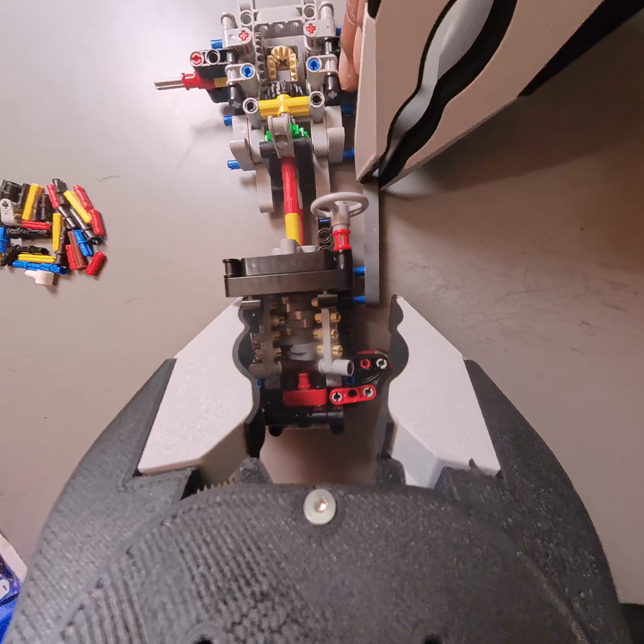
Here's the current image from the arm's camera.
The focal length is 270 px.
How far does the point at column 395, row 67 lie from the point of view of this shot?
Somewhere near 9.4cm.
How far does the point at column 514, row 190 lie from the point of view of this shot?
Somewhere near 15.0cm.
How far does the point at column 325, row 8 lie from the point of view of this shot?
Somewhere near 13.6cm.
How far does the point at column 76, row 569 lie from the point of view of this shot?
Somewhere near 4.5cm.
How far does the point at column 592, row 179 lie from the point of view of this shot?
Somewhere near 14.6cm.
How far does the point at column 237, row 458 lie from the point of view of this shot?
Somewhere near 6.9cm.
